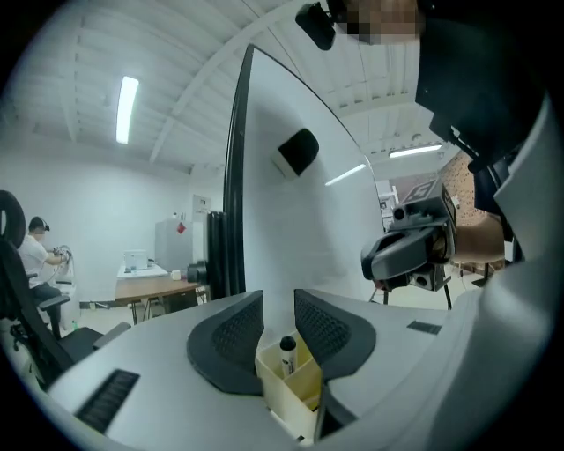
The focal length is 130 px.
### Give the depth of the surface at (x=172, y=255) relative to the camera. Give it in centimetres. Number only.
188.6

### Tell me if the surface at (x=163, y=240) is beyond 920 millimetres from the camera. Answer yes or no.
Yes

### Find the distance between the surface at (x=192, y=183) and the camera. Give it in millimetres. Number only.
2694

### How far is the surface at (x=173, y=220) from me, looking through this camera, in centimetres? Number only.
192.2

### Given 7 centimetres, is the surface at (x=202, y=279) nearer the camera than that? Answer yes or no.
No

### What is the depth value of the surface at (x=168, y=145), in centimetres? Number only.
188.6

